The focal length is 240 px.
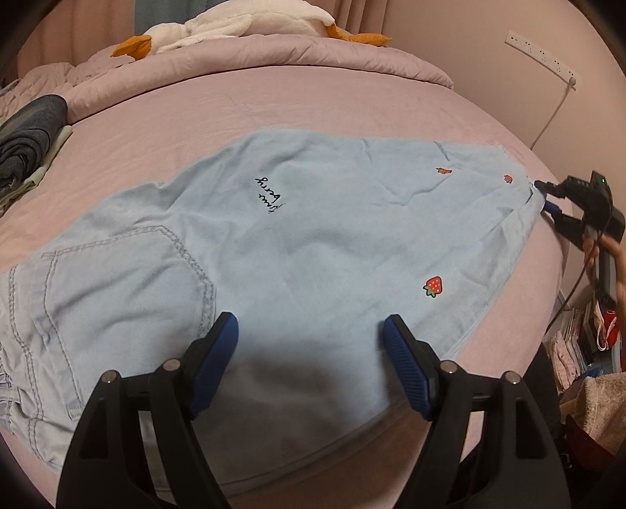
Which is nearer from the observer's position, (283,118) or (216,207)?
(216,207)

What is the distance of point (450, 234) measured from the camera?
0.172m

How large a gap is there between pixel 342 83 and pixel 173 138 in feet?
1.125

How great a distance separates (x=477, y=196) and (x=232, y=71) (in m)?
0.523

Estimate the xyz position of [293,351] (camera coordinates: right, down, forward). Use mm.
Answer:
(-9, 44, 108)

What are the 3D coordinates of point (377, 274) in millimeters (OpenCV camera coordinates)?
(38, 10, 140)

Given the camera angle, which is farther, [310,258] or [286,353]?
[310,258]

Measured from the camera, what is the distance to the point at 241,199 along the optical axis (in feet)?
0.523

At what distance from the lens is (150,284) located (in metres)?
0.114

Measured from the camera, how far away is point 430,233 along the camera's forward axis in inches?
6.62

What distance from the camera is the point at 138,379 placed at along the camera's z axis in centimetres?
6.3

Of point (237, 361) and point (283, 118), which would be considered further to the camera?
point (283, 118)

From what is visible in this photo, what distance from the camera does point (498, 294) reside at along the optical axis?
147 mm

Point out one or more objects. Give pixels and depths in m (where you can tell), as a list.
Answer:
- power strip (539,54)
- rolled pink quilt (250,54): 0.376 m
- pink bed sheet (273,102): 0.283 m
- white goose plush (219,23)

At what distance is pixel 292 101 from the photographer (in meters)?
0.289

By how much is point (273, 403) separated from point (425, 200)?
0.623 feet

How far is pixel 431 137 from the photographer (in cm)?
28.6

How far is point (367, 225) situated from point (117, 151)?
28.0 cm
